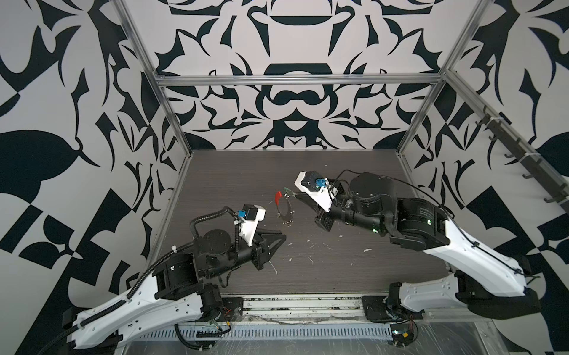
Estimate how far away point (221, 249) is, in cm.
43.4
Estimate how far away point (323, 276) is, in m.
0.821
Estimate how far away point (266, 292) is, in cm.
78.9
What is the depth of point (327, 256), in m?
0.870
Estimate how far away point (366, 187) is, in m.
0.366
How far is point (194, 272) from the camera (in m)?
0.477
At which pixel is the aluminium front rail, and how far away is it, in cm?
(343, 306), 76.5 cm
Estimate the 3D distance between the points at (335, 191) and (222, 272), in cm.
30.5
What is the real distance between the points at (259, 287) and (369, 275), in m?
0.405
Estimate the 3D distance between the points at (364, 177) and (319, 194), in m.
0.083
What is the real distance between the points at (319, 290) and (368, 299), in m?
0.166
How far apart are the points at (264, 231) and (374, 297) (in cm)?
49.1
